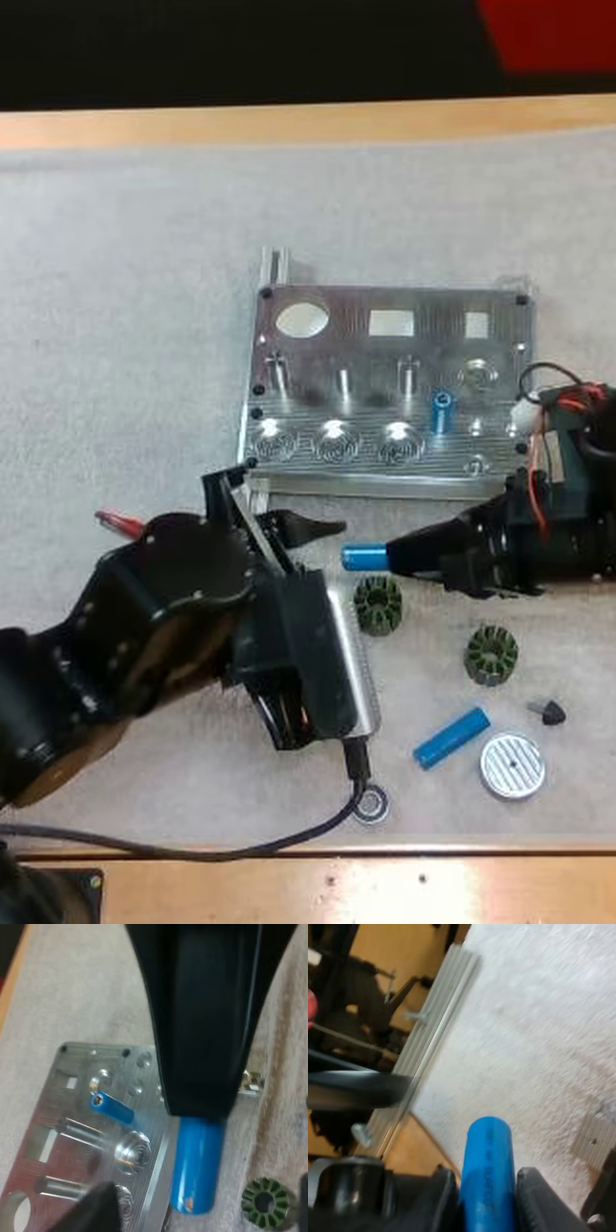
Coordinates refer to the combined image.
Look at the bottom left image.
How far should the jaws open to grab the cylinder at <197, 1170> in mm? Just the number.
16
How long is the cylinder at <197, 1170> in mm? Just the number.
36
